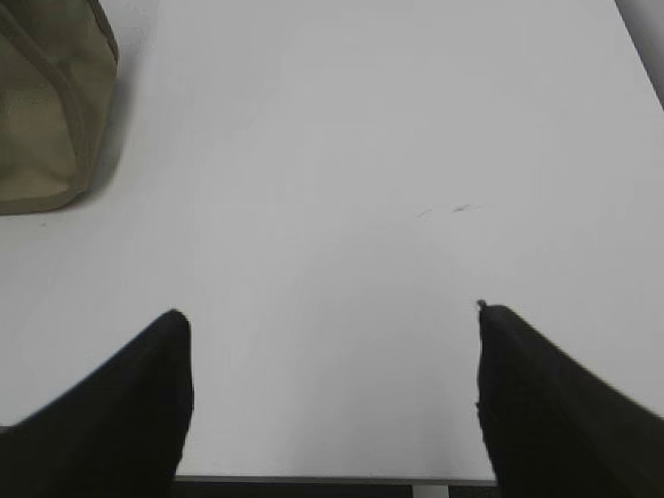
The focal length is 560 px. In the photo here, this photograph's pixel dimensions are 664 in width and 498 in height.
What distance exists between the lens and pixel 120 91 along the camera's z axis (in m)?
0.464

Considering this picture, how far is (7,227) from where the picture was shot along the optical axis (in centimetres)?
39.5

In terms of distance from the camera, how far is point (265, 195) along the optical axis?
40.4 centimetres

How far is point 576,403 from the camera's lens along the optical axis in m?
0.082

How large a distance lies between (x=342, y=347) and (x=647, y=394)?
17.7cm

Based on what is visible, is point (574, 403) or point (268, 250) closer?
point (574, 403)

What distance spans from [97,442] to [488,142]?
397 millimetres

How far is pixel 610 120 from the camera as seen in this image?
437mm

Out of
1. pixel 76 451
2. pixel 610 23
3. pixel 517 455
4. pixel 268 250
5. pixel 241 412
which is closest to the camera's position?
pixel 76 451

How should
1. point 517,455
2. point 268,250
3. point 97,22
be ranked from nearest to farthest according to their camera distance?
point 517,455 < point 268,250 < point 97,22

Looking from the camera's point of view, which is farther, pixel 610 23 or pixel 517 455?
pixel 610 23

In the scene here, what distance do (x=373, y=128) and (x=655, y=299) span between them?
0.229m

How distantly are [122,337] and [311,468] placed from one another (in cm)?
14.0

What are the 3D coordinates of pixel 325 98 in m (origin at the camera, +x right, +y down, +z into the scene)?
(-0.006, -0.123, 0.455)

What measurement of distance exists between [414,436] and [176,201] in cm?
22.7

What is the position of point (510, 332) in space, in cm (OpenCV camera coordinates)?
(3.3, 1.6, 10.5)

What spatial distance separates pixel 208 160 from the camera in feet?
1.387

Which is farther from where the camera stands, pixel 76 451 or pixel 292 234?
pixel 292 234

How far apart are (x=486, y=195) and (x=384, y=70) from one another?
150 mm

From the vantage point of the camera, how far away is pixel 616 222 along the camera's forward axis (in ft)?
1.266

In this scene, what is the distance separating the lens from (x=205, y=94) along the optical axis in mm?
460

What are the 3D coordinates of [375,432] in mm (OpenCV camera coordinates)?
(24, 102, 315)

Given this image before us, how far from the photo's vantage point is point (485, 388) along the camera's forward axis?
0.115 m
